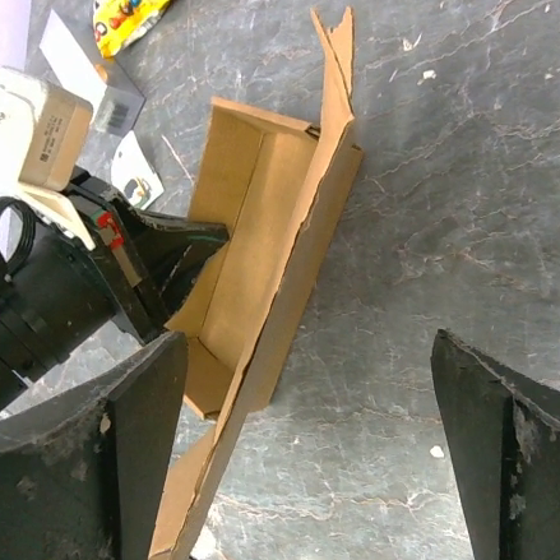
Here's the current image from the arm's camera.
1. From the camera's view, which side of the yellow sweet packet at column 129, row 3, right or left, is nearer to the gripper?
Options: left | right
right
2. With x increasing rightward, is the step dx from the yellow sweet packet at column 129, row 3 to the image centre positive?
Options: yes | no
yes
